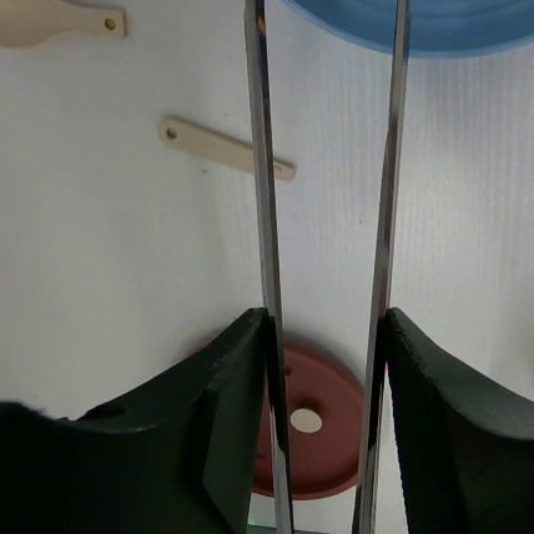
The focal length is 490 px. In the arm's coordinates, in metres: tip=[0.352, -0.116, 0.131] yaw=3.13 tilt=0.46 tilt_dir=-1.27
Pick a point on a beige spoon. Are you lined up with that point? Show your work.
Beige spoon: at (28, 10)
Where the gripper would land: (360, 199)
Offset right in the picture ≈ -0.157 m
Offset up in the picture ≈ 0.091 m
Picture right, in the arm's axes = (cos(yaw), sin(yaw)) = (cos(3.13), sin(3.13)) = (-1.000, 0.012)
Picture up, in the arm's axes = (-sin(yaw), cos(yaw)) = (-0.012, -1.000)
Move = offset right · picture right + offset up · picture up = -0.157 · (-1.000, 0.012) + 0.091 · (-0.012, -1.000) = (0.156, -0.093) m
New position = tip + move = (0.352, -0.116) + (0.156, -0.093) = (0.508, -0.209) m
Length of the move = √(0.156² + (-0.093)²) = 0.182 m
Lined up (within 0.02 m)? 0.182 ≥ 0.02, so no
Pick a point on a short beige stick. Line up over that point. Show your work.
Short beige stick: at (228, 147)
Where the gripper would land: (360, 199)
Offset right in the picture ≈ -0.066 m
Offset up in the picture ≈ 0.027 m
Picture right, in the arm's axes = (cos(yaw), sin(yaw)) = (cos(3.13), sin(3.13)) = (-1.000, 0.012)
Picture up, in the arm's axes = (-sin(yaw), cos(yaw)) = (-0.012, -1.000)
Move = offset right · picture right + offset up · picture up = -0.066 · (-1.000, 0.012) + 0.027 · (-0.012, -1.000) = (0.066, -0.028) m
New position = tip + move = (0.352, -0.116) + (0.066, -0.028) = (0.418, -0.144) m
Length of the move = √(0.066² + (-0.028)²) = 0.072 m
Lined up already (within 0.02 m)? 0.072 ≥ 0.02, so no
